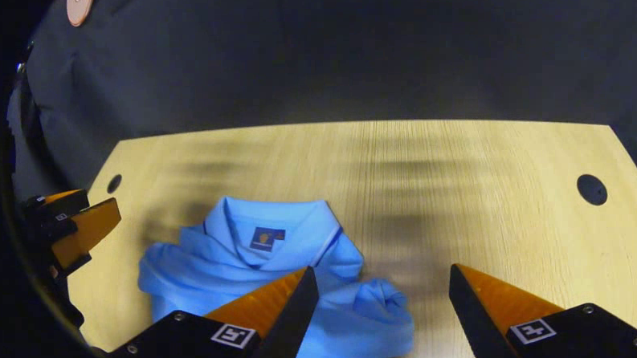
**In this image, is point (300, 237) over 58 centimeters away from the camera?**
No.

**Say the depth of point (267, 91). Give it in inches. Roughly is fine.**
14 inches, roughly.

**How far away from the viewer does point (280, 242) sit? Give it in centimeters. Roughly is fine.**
It's 28 centimeters away.

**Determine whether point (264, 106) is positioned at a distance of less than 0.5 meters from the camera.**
Yes.

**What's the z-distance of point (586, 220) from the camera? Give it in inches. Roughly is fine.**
About 7 inches.

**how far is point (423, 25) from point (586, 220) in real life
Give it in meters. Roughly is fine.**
Just about 0.34 meters.

